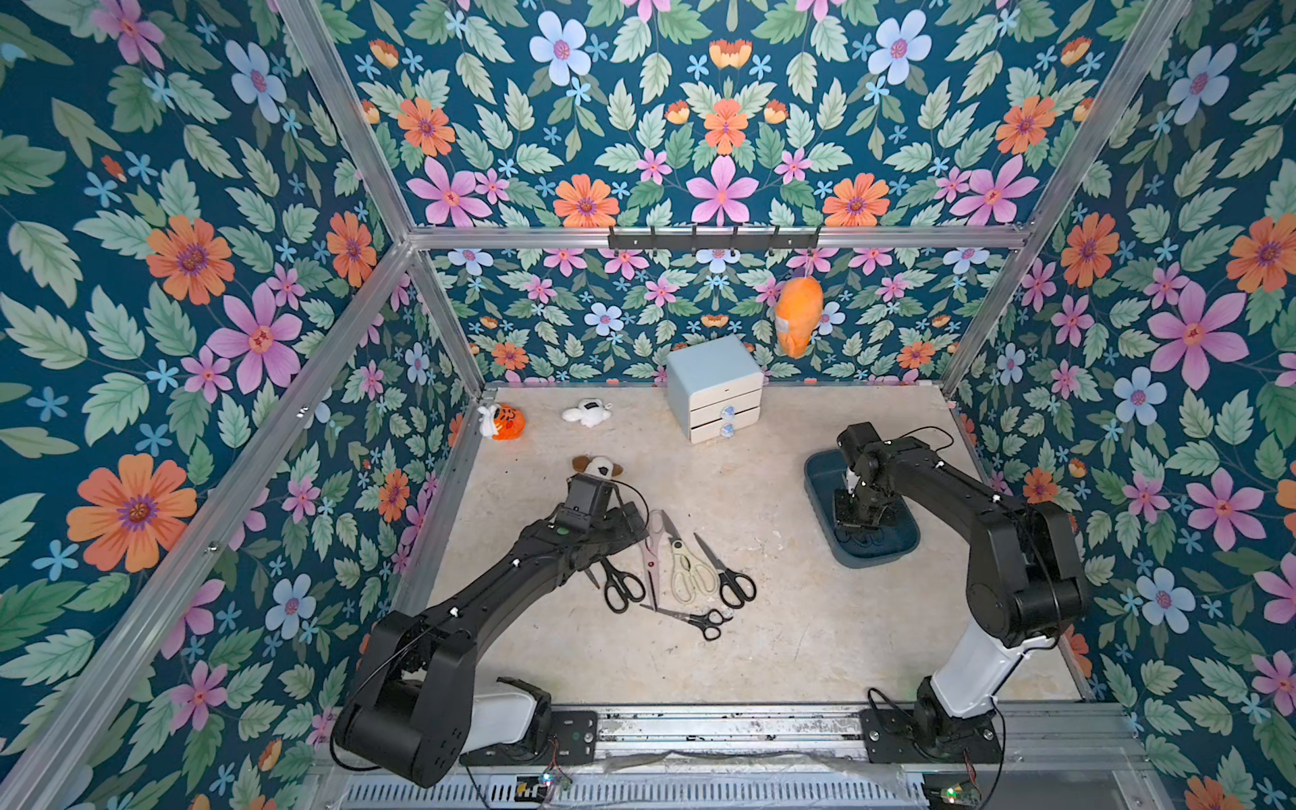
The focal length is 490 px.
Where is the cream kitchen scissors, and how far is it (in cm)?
(690, 572), 91.6 cm
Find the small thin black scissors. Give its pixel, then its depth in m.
(710, 622), 0.861 m
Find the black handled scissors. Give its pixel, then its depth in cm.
(736, 589), 90.2 cm
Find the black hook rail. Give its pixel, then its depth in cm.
(653, 241), 93.6 cm
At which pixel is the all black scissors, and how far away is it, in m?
(621, 587), 0.902 m
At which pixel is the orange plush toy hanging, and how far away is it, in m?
(800, 308), 0.983 m
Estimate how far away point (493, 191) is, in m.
0.90
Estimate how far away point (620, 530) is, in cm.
80.2
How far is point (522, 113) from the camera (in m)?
0.80
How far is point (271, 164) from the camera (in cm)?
66.9
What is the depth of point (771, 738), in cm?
76.3
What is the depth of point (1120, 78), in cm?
74.4
